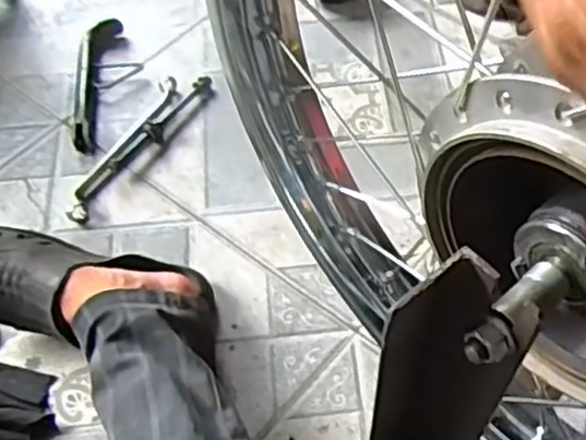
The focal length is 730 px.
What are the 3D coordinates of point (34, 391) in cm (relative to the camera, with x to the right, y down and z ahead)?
(-27.1, 18.2, 78.7)

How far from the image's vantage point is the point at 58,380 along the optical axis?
79.9 centimetres

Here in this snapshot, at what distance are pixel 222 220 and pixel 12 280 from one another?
254 millimetres

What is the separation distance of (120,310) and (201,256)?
189 mm

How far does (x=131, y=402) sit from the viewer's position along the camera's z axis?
25.74 inches

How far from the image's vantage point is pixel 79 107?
1024 millimetres

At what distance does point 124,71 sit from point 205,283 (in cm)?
39.3

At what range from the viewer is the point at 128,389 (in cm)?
66.5

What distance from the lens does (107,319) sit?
0.72 m

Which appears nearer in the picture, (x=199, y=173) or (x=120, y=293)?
(x=120, y=293)

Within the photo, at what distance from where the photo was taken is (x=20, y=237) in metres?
0.78

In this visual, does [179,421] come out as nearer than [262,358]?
Yes

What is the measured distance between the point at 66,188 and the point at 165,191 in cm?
12.2

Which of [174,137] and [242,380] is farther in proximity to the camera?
[174,137]

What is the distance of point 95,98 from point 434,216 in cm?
80.8

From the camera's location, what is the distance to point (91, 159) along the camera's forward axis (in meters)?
0.97

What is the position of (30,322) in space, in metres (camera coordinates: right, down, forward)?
(-0.274, 0.109, 0.787)

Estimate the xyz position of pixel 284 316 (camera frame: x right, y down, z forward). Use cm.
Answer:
(-0.9, 10.9, 82.5)

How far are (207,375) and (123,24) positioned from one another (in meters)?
0.63

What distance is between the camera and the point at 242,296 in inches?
33.24

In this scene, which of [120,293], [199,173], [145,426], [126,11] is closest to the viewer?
[145,426]

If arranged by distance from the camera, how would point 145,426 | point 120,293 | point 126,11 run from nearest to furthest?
point 145,426
point 120,293
point 126,11

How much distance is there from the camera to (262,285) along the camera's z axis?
0.85 metres
